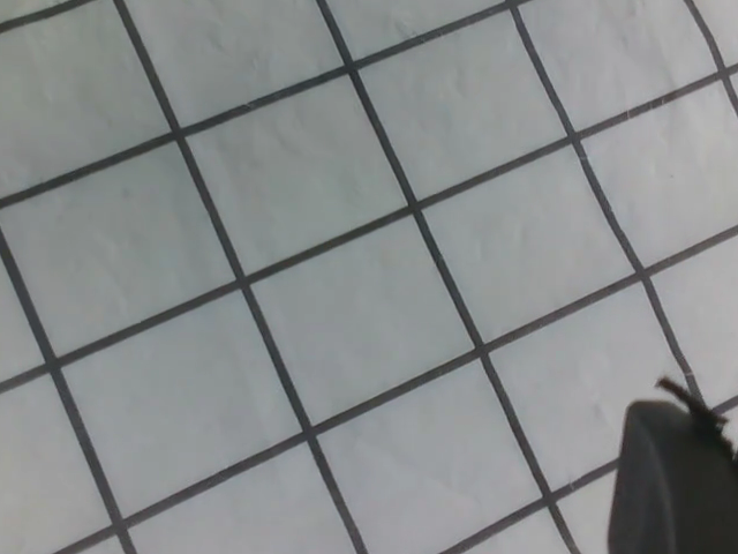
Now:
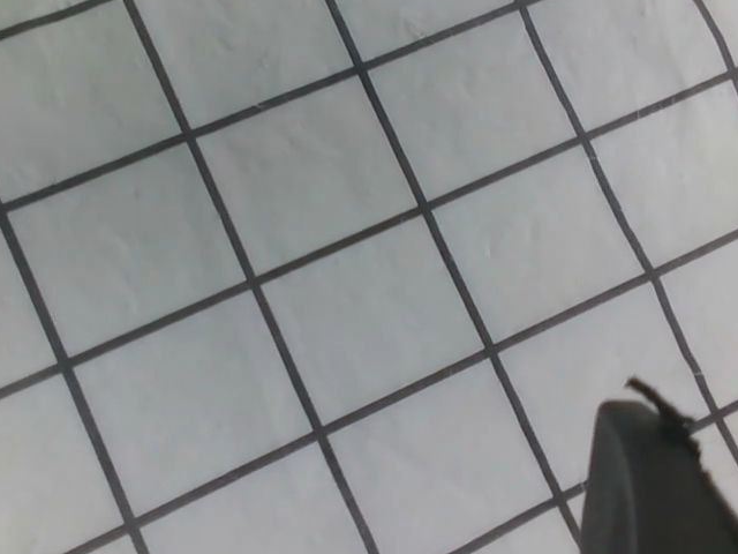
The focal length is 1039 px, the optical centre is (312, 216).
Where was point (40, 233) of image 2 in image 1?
[28, 232]
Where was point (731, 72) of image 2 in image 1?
[721, 72]
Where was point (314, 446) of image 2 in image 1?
[303, 446]
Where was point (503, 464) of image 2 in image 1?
[492, 465]
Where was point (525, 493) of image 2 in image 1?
[514, 494]
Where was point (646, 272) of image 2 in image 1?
[636, 272]
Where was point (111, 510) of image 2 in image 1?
[99, 511]
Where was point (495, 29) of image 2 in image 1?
[485, 28]
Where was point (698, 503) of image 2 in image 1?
on the gripper
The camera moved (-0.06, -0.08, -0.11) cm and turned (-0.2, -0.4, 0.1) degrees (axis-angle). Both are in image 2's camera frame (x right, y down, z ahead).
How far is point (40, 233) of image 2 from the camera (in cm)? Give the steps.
In image 1: (28, 232)
Lens distortion: small
With the camera's turn undone = (28, 232) rotated by (0.2, 0.4, -0.1) degrees = (36, 229)
Disparity in x = 36 - 40 = -4 px, too small to triangulate
Depth by eye ≈ 23.9 cm
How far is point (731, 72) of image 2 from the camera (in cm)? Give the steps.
In image 1: (721, 72)
Lens distortion: small
With the camera's turn undone = (721, 72) rotated by (0.2, 0.4, -0.1) degrees = (729, 67)
Disparity in y = 67 - 72 = -5 px, too small to triangulate
Depth by eye ≈ 27.6 cm
